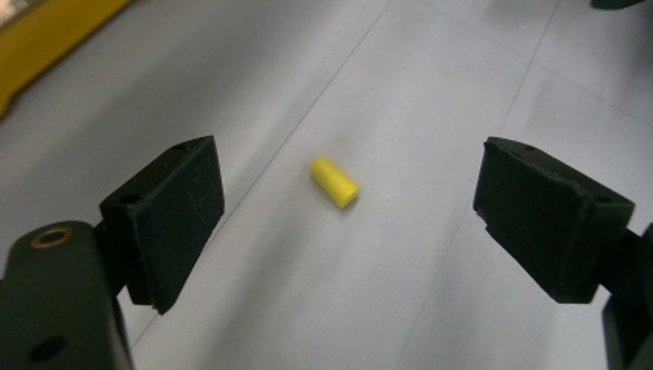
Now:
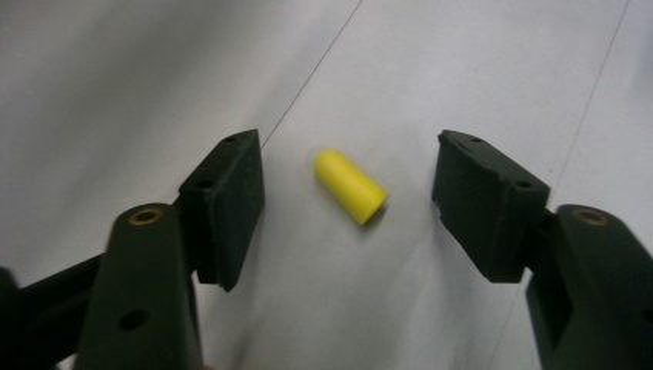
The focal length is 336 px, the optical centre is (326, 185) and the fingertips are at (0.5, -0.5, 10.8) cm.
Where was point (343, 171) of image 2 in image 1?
[329, 171]
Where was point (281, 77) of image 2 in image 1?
[288, 109]
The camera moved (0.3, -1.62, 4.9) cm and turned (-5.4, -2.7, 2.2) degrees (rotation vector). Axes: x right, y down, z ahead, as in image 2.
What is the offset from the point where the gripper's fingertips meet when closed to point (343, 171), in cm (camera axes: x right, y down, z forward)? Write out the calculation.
Match in image 1: (329, 171)
Lens distortion: small
With the camera's turn undone = (329, 171) rotated by (5.4, 2.7, -2.2) degrees = (344, 139)
Parallax in y = 139 - 171 = -32 px
Pixels from centre = 139 - 185 = -46 px
Depth = (focal length * move down - pixels from centre * move ahead) / parallax = (336 * (-1.62) - (-46) * 4.9) / (-32) = (-544.32 - (-225.4)) / (-32) = -318.92 / (-32) = 10.0 cm
Right of the camera = (x - centre x) * depth / focal length = (343 - 326) * 10.0 / 336 = 0.5 cm
Down from the camera = (y - centre y) * depth / focal length = (171 - 185) * 10.0 / 336 = -0.4 cm
Offset = (right, down, depth) - fingertips = (0.5, -0.4, 10.0) - (0.5, -0.5, 10.8) = (0.0, 0.1, -0.8) cm
Between the fingers? yes
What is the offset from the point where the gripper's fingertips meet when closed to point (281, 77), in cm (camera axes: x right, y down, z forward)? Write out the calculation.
Match in image 1: (288, 109)
Lens distortion: small
With the camera's turn undone = (288, 109) rotated by (5.4, 2.7, -2.2) degrees = (300, 77)
Parallax in x = 300 - 281 = 19 px
Pixels from centre = 300 - 326 = -26 px
Depth = (focal length * move right - pixels from centre * move ahead) / parallax = (336 * 0.3 - (-26) * 4.9) / 19 = (100.8 - (-127.4)) / 19 = 228.2 / 19 = 12.0 cm
Right of the camera = (x - centre x) * depth / focal length = (281 - 326) * 12.0 / 336 = -1.6 cm
Down from the camera = (y - centre y) * depth / focal length = (77 - 185) * 12.0 / 336 = -3.9 cm
Offset = (right, down, depth) - fingertips = (-1.6, -3.9, 12.0) - (0.5, -0.5, 10.8) = (-2.1, -3.4, 1.2) cm
Between the fingers? no
